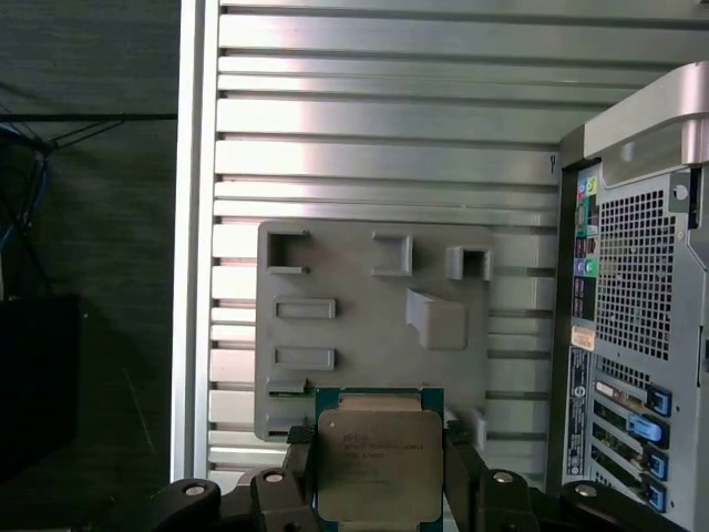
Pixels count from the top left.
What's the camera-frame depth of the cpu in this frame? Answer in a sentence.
In this image, the depth of the cpu is roughly 15 cm.
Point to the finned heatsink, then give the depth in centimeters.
There isn't a finned heatsink in this view.
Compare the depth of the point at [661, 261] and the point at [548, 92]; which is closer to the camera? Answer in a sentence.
Between the point at [661, 261] and the point at [548, 92], the one more in the foreground is the point at [661, 261].
